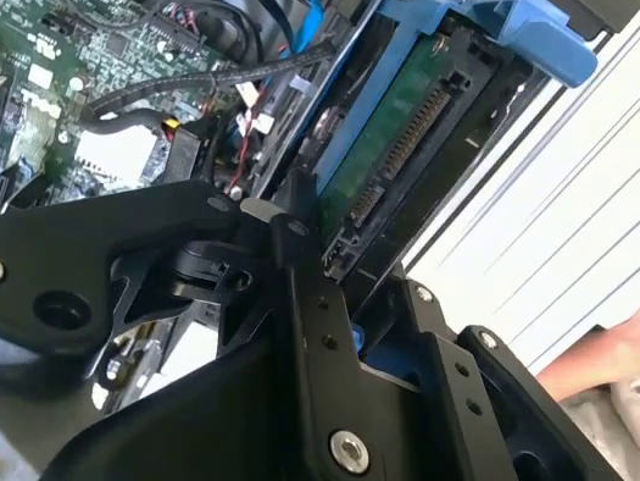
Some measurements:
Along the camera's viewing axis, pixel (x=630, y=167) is 364 mm out.
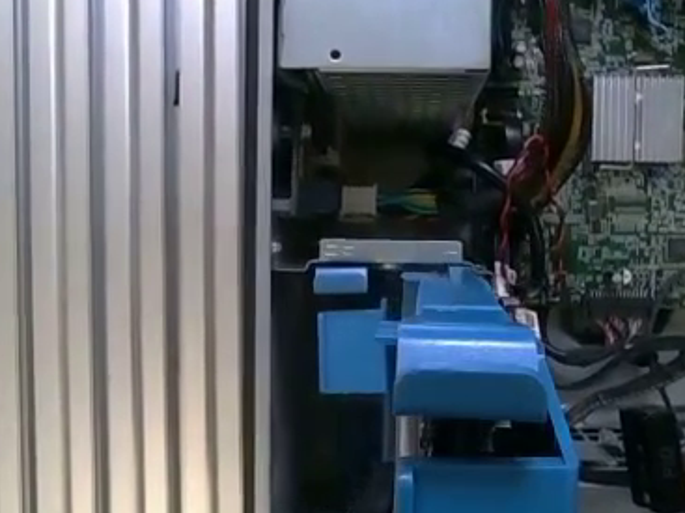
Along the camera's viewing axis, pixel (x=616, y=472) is 291 mm out.
